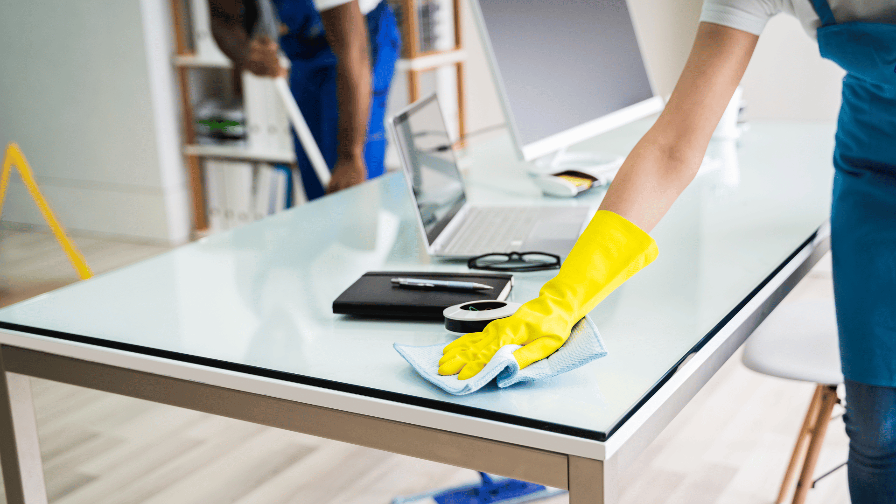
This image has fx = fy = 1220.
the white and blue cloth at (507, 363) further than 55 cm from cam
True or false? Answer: True.
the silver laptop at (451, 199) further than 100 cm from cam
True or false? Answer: True.
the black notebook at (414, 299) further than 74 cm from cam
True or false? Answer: True.
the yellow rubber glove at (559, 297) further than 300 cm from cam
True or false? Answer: False.
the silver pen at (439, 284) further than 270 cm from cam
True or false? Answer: False.
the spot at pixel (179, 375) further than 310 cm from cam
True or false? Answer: False.
